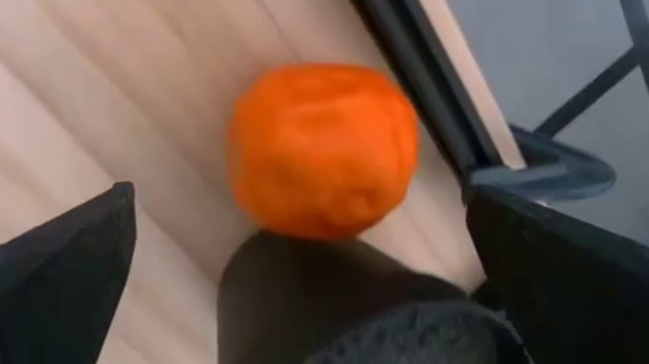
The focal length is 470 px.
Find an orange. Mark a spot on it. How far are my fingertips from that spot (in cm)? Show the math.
Where the fingertips would meet: pixel (310, 202), depth ≈ 10.9 cm
Orange: pixel (324, 126), depth ≈ 16.2 cm
Forward = object depth - fingertip depth = 16.2 - 10.9 = 5.3 cm
Right of the fingertips ≈ 1.0 cm
Down from the fingertips ≈ -1.7 cm
Distance = √(forward² + right² + down²) = √(5.3² + 1.0² + (-1.7)²) = 5.7 cm
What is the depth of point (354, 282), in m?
0.160
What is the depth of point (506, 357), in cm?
17.0
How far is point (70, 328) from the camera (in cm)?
7.7
